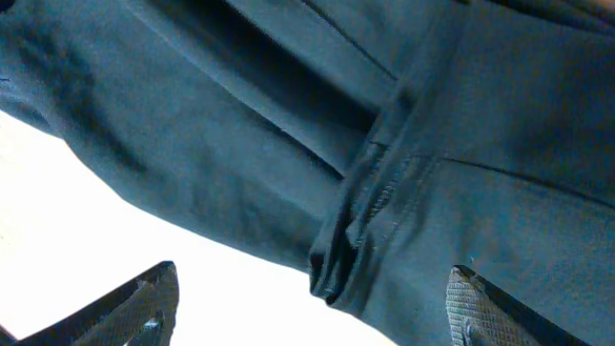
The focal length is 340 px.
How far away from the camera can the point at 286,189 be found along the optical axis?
14.6 cm

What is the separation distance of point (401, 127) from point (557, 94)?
0.050 m

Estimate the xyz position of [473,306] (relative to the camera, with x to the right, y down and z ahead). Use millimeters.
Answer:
(39, 31, 80)

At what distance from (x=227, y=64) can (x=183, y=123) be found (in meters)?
0.035

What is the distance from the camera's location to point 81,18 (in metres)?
0.163

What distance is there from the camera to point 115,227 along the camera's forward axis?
233 millimetres

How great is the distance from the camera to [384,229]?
13.0cm

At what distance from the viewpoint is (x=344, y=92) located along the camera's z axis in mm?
142

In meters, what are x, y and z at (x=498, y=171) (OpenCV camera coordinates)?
(0.066, 0.000, 0.116)

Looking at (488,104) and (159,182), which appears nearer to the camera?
(488,104)

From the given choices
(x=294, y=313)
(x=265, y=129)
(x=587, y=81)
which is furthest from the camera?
(x=294, y=313)

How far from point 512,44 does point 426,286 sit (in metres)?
0.091

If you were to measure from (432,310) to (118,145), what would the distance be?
153mm

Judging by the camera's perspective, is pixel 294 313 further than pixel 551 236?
Yes

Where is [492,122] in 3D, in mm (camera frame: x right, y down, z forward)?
(61, -17, 111)

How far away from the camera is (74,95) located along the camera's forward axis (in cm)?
15.8

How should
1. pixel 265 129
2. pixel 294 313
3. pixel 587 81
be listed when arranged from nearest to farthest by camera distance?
pixel 587 81 → pixel 265 129 → pixel 294 313

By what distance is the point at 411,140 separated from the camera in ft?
0.396

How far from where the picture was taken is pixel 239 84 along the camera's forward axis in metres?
0.139

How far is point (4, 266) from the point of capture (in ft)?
0.960

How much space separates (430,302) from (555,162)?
0.068m

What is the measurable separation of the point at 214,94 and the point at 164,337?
98 mm

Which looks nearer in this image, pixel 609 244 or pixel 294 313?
pixel 609 244
